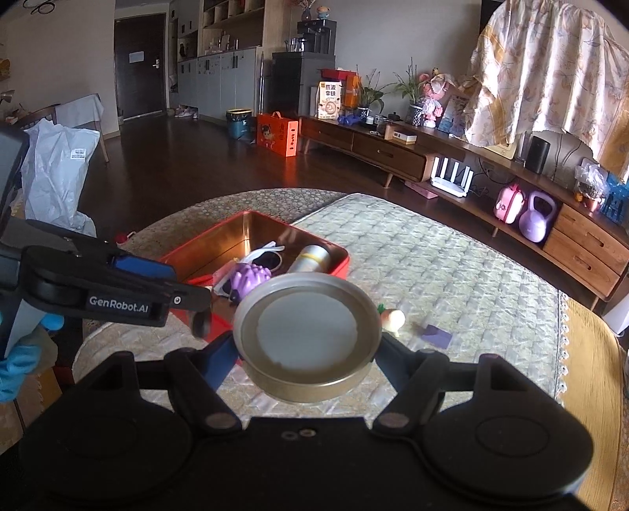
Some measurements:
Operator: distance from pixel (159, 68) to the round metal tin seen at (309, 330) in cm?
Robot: around 593.5 centimetres
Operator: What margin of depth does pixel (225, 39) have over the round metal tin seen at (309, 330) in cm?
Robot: around 277.7 centimetres
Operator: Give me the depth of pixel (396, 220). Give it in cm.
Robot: around 55.9 centimetres
